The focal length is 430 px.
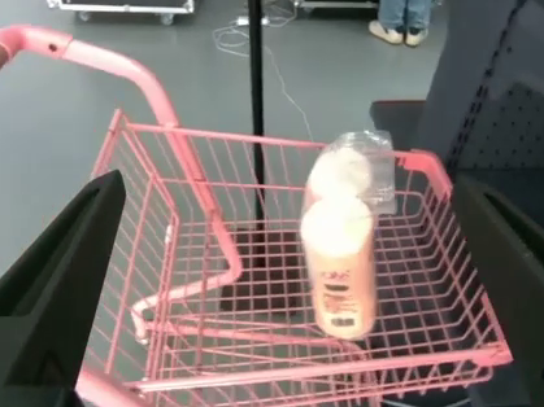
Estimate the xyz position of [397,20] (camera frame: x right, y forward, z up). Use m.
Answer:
(0.621, 2.149, 0.910)

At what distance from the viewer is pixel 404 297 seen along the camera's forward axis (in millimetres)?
624

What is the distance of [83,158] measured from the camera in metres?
1.654

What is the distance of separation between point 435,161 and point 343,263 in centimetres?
25.8

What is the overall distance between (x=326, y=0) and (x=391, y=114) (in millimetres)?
1476

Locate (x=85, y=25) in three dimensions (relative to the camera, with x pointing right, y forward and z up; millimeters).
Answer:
(-1029, 2327, 981)

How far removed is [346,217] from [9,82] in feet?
6.716

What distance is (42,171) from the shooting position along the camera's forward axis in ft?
5.261

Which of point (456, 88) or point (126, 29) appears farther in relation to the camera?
point (126, 29)

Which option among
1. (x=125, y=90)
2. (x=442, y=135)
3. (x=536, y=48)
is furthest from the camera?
(x=125, y=90)

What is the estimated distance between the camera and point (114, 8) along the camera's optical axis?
7.331 feet

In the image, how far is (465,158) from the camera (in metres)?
0.641

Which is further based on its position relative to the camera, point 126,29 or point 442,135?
point 126,29

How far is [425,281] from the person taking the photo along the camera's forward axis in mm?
626

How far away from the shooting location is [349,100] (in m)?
1.953

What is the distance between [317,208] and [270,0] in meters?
2.347

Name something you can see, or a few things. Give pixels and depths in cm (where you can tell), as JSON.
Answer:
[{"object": "cart", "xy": [233, 289]}, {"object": "roll pack", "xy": [344, 246], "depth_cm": 42.9}]

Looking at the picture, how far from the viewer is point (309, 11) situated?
242.0 centimetres
